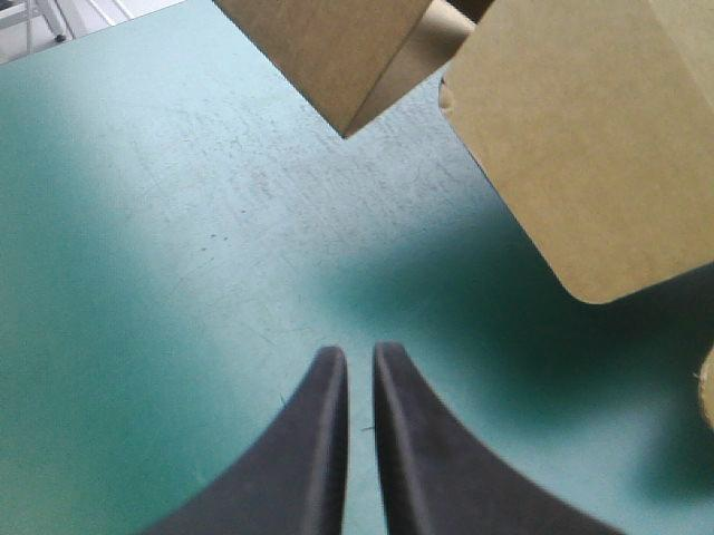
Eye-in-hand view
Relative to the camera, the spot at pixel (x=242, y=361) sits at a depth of 0.328 m.
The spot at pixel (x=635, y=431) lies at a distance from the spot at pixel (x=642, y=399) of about 0.018 m.
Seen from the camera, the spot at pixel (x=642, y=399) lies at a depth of 0.281 m.
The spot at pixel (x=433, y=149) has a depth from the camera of 0.436 m.
